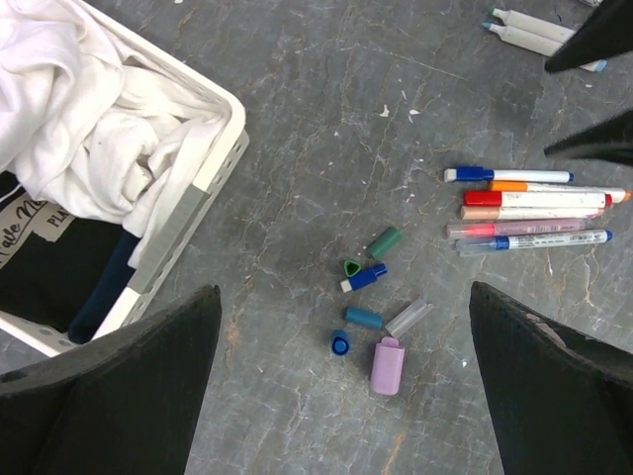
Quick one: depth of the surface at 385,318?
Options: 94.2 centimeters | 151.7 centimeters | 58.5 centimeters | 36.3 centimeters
36.3 centimeters
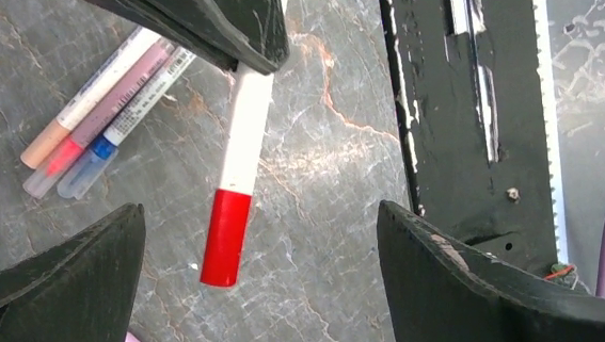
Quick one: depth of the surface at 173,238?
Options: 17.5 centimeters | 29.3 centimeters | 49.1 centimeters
29.3 centimeters
